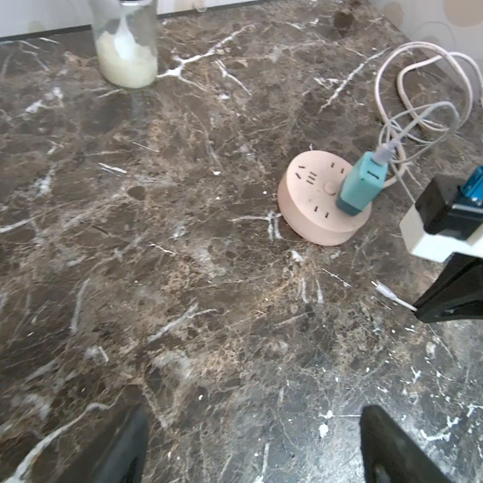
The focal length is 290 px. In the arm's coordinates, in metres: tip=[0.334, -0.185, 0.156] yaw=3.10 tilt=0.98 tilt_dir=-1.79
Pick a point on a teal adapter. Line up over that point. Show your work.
Teal adapter: at (364, 182)
Going straight down, the gripper lands at: (203, 419)
Error right in the image ≈ 0.129 m
Error up in the image ≈ 0.181 m
Image right, in the arm's axes = (cos(yaw), sin(yaw)) = (cos(3.10), sin(3.10)) = (-0.999, 0.042)
Image up, in the arm's axes = (-sin(yaw), cos(yaw)) = (-0.042, -0.999)
Move = error right × image right + error up × image up = 0.129 × (-0.999, 0.042) + 0.181 × (-0.042, -0.999) = (-0.136, -0.175) m
New position = tip + move = (0.334, -0.185) + (-0.136, -0.175) = (0.198, -0.360) m
Length of the move = √((-0.136)² + (-0.175)²) = 0.222 m
Lined up already (within 0.02 m)? 0.222 ≥ 0.02, so no
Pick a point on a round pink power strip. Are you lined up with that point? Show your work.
Round pink power strip: at (317, 171)
Going straight down, the gripper lands at: (203, 419)
Error right in the image ≈ 0.106 m
Error up in the image ≈ 0.224 m
Image right, in the arm's axes = (cos(yaw), sin(yaw)) = (cos(3.10), sin(3.10)) = (-0.999, 0.042)
Image up, in the arm's axes = (-sin(yaw), cos(yaw)) = (-0.042, -0.999)
Move = error right × image right + error up × image up = 0.106 × (-0.999, 0.042) + 0.224 × (-0.042, -0.999) = (-0.115, -0.219) m
New position = tip + move = (0.334, -0.185) + (-0.115, -0.219) = (0.219, -0.404) m
Length of the move = √((-0.115)² + (-0.219)²) = 0.247 m
Lined up (within 0.02 m)? 0.247 ≥ 0.02, so no
